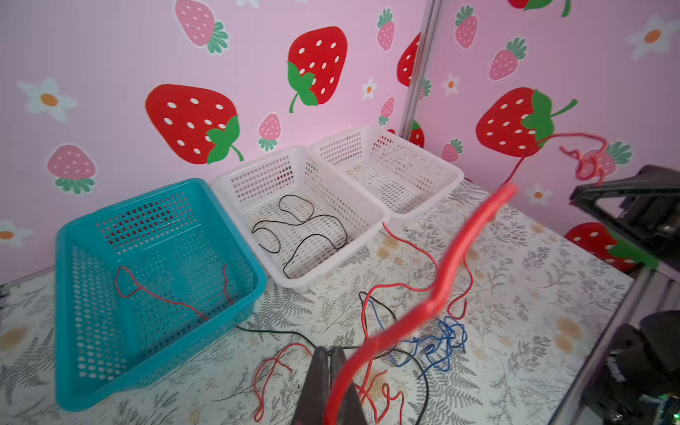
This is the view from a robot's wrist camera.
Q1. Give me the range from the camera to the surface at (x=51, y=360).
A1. about 15.4 inches

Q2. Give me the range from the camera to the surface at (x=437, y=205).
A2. about 26.2 inches

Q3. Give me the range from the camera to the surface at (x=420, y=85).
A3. about 32.5 inches

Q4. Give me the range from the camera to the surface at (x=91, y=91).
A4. about 16.5 inches

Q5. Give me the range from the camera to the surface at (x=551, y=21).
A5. about 20.6 inches

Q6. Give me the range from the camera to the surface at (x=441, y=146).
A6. about 33.6 inches

